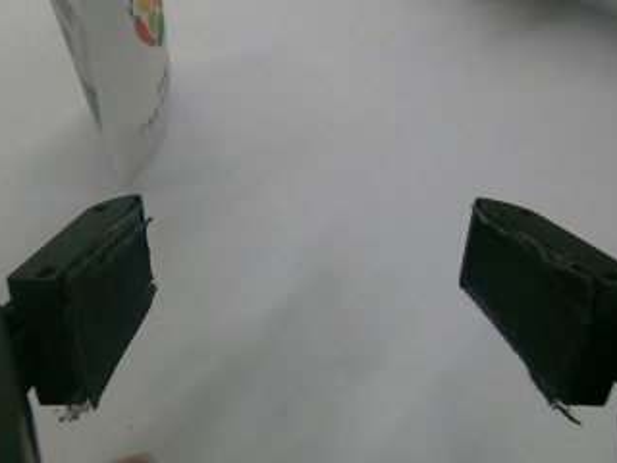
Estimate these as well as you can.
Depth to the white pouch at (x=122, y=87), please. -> 15.8 cm.
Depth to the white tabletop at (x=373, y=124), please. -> 23.6 cm.
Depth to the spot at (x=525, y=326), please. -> 8.6 cm.
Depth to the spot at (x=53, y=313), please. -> 6.7 cm.
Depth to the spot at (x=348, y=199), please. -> 20.2 cm.
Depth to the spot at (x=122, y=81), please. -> 15.7 cm.
